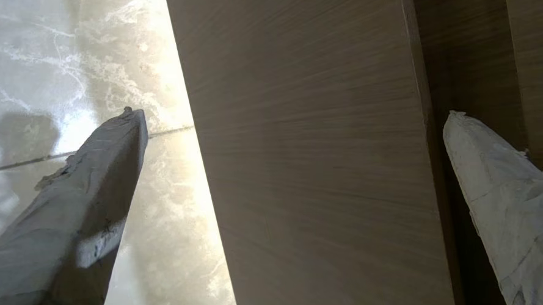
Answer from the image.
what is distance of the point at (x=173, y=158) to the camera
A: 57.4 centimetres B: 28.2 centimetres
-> A
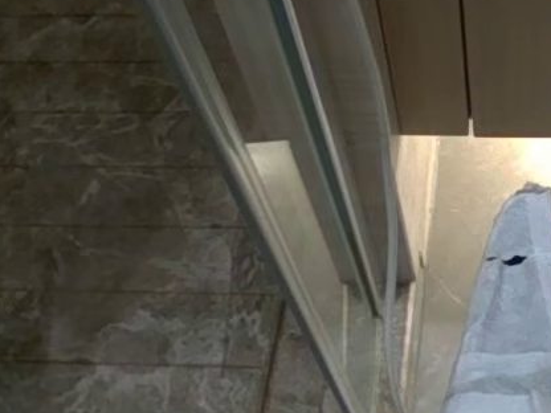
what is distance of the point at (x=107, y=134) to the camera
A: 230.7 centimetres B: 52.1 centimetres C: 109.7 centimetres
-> C
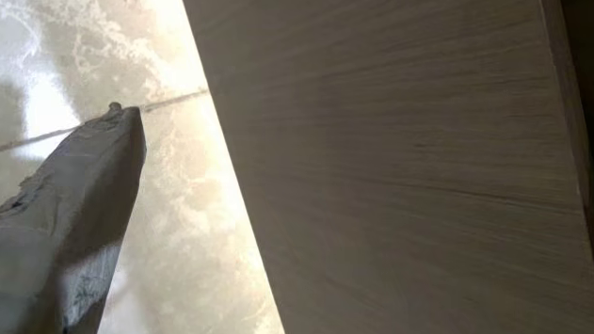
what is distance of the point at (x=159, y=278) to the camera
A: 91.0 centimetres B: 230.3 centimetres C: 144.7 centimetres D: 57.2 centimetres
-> D
